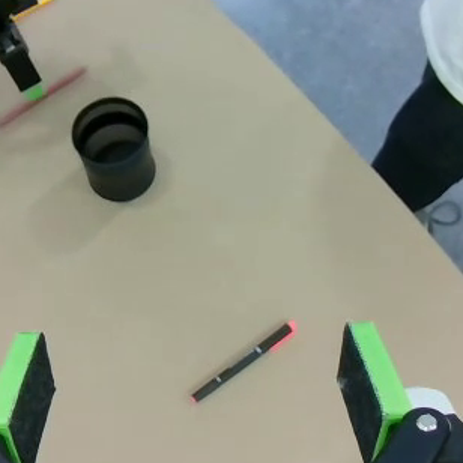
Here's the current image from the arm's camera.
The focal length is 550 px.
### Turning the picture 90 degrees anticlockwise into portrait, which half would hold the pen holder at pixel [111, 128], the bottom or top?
Bottom.

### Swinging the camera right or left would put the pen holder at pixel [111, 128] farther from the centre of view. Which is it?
Right.

